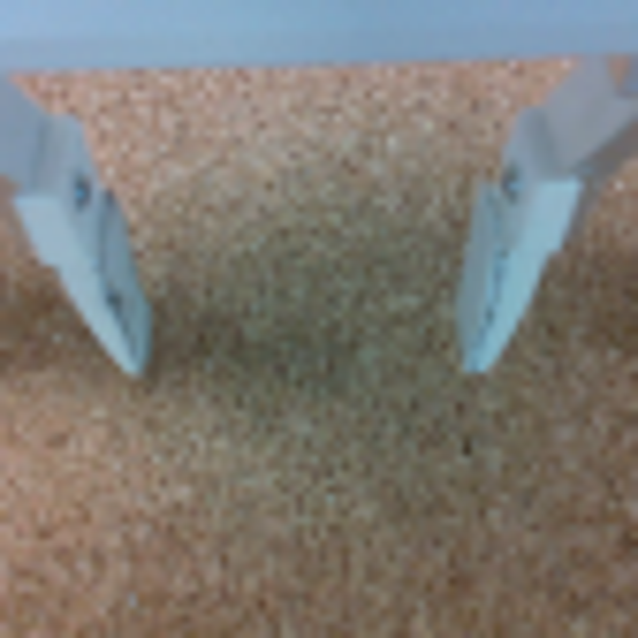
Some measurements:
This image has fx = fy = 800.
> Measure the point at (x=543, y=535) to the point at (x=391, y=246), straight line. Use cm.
8.6
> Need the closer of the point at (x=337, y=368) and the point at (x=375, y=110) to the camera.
point at (x=337, y=368)
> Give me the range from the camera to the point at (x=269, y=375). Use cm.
20.1
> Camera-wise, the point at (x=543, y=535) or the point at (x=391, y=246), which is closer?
point at (x=543, y=535)
